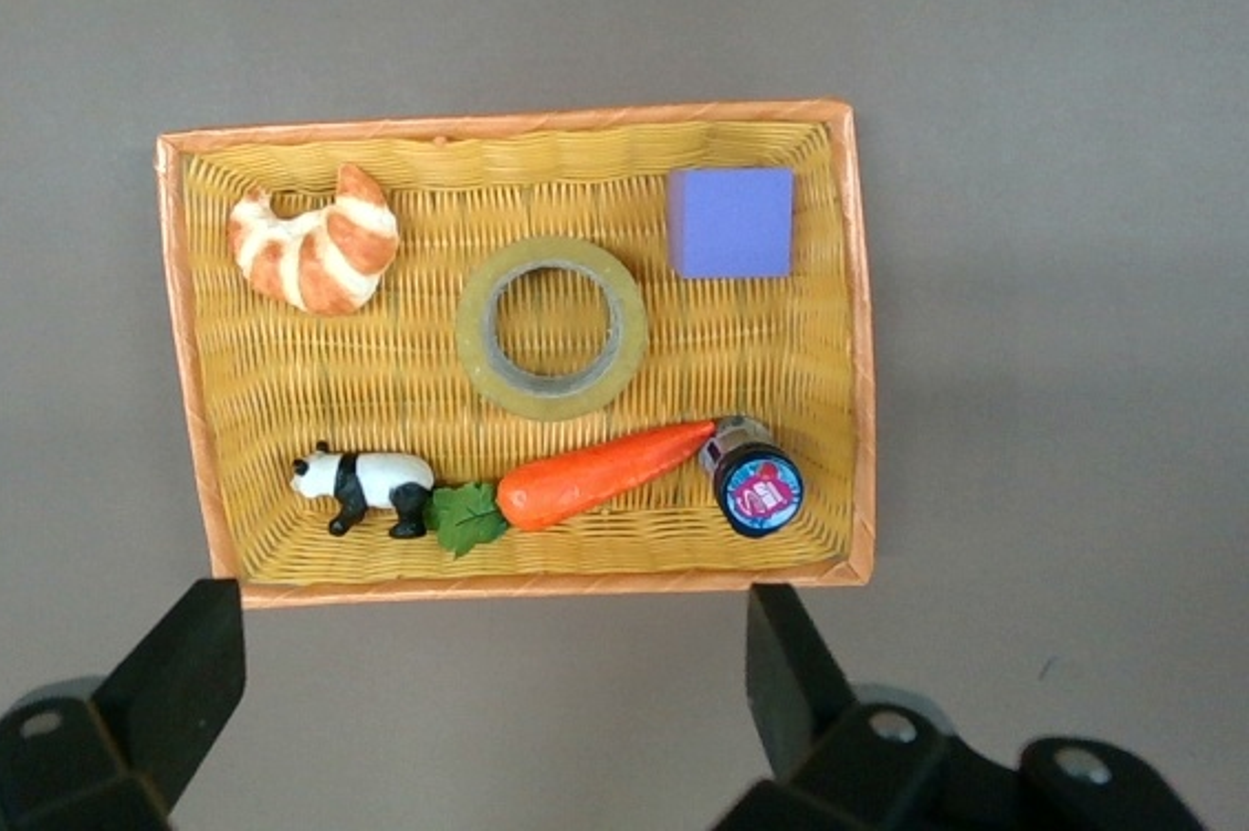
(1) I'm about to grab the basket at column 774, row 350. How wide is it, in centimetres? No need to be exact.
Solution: 28 cm
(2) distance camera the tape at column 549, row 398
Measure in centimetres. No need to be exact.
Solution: 51 cm
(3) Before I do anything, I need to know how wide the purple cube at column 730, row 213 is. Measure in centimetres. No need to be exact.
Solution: 7 cm
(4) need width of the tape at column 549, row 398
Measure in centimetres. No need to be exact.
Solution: 11 cm
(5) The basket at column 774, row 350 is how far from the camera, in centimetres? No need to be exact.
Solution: 54 cm
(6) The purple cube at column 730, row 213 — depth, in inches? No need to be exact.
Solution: 19 in
